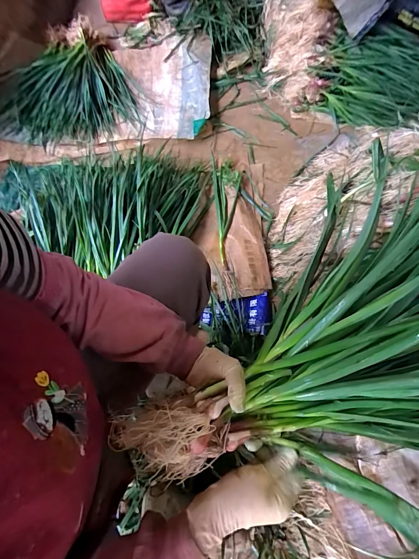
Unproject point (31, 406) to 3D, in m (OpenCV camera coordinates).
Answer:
(-0.125, 0.090, 0.205)

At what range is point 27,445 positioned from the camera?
17.5 centimetres

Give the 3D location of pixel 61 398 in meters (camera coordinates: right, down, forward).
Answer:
(-0.123, 0.099, 0.241)

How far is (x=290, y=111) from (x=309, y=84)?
104 millimetres

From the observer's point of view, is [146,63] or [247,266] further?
[146,63]

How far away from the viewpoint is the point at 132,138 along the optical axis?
1074mm

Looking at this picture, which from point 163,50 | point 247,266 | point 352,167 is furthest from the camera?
point 163,50

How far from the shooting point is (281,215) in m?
0.902

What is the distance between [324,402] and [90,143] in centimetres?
108.7

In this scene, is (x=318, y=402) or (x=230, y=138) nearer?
(x=318, y=402)

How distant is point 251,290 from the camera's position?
816 millimetres

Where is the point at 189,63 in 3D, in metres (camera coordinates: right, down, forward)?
(-0.072, -0.800, 1.136)

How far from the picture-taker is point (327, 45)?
108.7cm

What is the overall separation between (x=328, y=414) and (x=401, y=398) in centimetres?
8.4

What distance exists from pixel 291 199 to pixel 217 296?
38.2 centimetres

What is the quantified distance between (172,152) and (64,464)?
0.997 meters

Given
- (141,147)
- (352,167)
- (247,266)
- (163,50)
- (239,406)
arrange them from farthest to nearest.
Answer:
(163,50), (141,147), (247,266), (352,167), (239,406)

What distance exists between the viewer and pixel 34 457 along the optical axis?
17.9 centimetres

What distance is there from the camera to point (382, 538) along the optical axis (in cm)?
37.4

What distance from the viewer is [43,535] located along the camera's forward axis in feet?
0.668

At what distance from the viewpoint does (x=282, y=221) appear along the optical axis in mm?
892

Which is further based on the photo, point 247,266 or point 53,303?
point 247,266

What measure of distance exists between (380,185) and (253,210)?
51.5 cm
